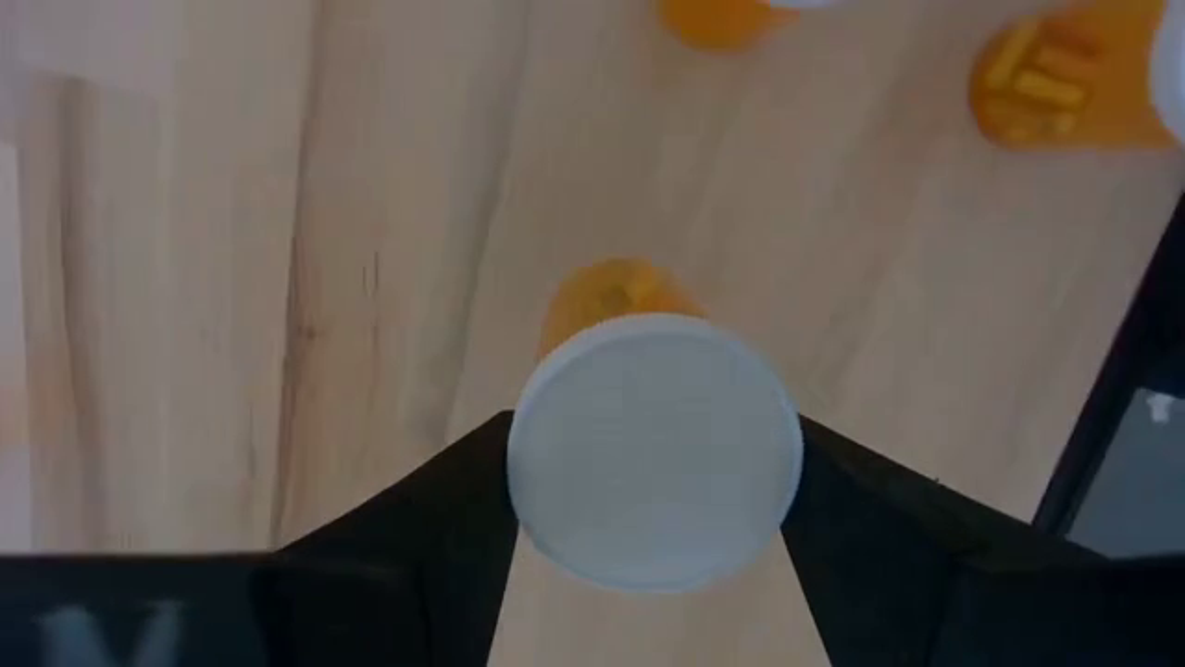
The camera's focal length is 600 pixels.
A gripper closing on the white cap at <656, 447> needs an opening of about 1.7 inches.
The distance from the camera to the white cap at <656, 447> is 3.4 inches.
